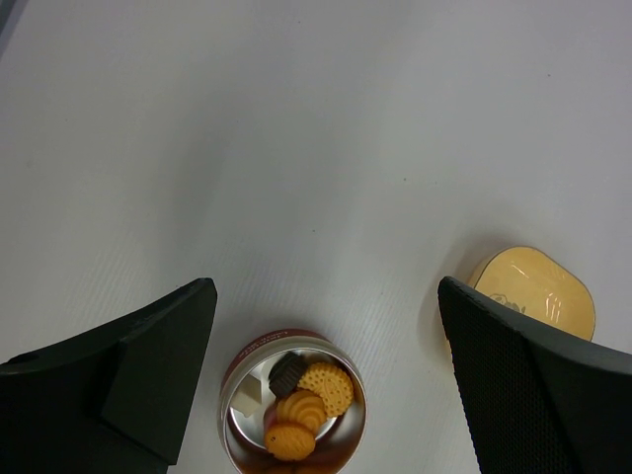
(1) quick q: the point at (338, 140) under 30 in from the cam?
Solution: Yep
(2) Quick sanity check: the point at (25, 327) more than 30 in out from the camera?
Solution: Nope
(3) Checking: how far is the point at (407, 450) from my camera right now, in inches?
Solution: Roughly 14.4 in
